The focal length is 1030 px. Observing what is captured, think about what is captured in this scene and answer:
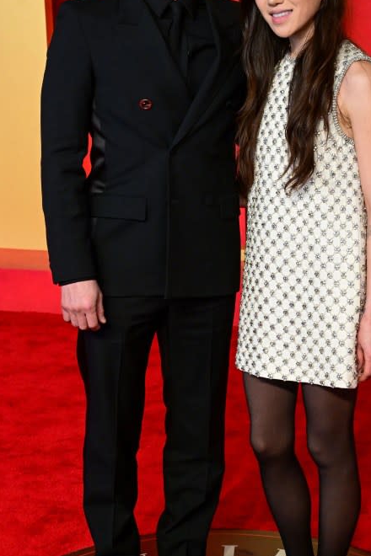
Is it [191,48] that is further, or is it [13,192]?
[13,192]

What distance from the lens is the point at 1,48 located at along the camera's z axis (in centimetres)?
590

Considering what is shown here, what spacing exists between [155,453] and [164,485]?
1024mm

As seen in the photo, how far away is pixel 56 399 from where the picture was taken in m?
4.09

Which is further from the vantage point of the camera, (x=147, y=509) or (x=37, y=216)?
(x=37, y=216)

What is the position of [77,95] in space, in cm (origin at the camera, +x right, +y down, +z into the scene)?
(-23, -39, 221)

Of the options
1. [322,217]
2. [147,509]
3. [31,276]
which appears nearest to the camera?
[322,217]

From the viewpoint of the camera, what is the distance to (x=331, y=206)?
82.6 inches

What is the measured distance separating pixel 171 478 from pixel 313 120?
951mm

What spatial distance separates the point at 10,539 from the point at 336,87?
1.61m

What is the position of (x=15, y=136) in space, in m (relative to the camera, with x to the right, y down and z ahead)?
(-0.98, -0.82, 5.97)

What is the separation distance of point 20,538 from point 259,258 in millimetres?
1223

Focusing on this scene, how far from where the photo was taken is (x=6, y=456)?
139 inches

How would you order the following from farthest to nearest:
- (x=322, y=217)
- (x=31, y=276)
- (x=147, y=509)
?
(x=31, y=276) > (x=147, y=509) > (x=322, y=217)

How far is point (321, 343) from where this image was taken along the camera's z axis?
215 cm

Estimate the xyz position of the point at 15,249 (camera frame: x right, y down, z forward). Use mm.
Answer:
(-1000, -167, 6086)

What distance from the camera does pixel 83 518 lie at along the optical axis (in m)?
3.02

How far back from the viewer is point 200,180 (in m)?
2.29

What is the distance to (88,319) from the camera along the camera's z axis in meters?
2.28

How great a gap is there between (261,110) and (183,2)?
1.07 ft

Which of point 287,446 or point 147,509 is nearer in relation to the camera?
point 287,446

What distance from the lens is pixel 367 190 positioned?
2.08 meters

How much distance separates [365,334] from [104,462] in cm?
68
